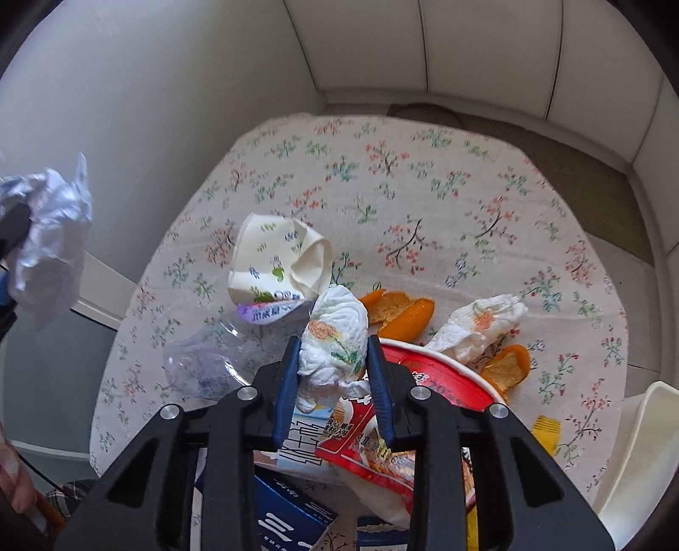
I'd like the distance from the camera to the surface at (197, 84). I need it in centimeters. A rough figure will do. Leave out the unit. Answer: 39
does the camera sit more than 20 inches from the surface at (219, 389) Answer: Nope.
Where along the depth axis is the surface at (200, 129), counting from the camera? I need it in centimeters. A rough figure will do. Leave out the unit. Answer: 45
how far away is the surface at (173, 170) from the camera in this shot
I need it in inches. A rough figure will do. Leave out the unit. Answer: 17
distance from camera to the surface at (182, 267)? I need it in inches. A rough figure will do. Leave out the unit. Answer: 11
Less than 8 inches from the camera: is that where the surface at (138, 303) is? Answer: Nope.
